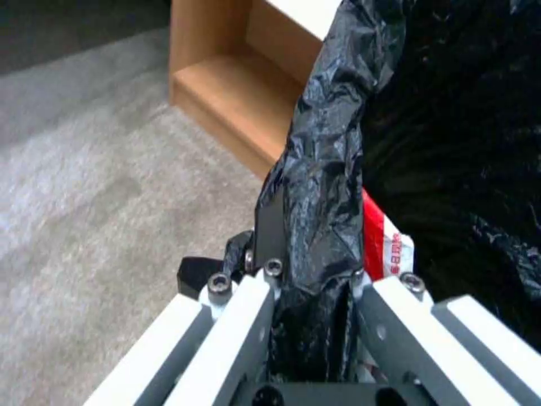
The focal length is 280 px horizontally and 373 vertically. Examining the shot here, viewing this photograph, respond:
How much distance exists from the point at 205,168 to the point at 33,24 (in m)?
0.514

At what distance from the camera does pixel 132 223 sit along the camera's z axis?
476 mm

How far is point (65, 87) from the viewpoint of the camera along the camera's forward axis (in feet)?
1.932

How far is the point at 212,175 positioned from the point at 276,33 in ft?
1.310

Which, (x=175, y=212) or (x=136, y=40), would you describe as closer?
(x=175, y=212)

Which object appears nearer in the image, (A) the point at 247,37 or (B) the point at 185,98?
(B) the point at 185,98

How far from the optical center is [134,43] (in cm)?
75.9

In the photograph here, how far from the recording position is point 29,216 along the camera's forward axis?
1.389 feet

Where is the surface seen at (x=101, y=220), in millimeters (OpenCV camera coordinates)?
(-282, 24, 459)

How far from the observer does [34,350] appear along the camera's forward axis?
0.343 metres

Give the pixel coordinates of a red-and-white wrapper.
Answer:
(385, 244)

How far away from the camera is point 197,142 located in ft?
2.079

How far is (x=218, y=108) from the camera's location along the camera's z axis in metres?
0.619

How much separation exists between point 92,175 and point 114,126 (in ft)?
0.375

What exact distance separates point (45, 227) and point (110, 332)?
0.171 metres

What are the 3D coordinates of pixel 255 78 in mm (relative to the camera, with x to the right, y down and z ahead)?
(-37, -250, 742)

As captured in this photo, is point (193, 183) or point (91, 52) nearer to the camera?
point (193, 183)

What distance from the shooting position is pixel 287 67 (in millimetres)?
813
